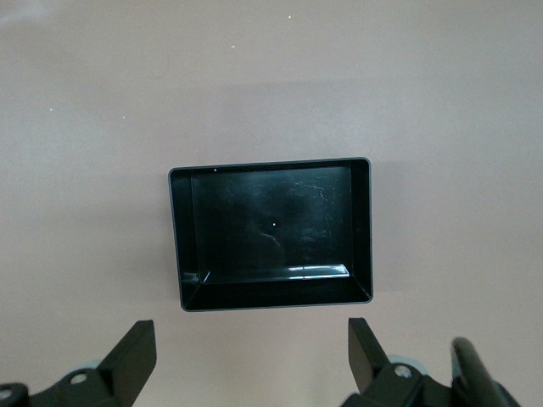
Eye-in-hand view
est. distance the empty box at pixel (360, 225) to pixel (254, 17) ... 0.41 m
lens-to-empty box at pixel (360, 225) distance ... 0.58 m
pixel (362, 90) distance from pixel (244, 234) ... 0.34 m
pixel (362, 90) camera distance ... 0.59 m
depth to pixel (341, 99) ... 0.60 m
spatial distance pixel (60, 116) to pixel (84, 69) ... 0.10 m
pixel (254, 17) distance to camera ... 0.58 m
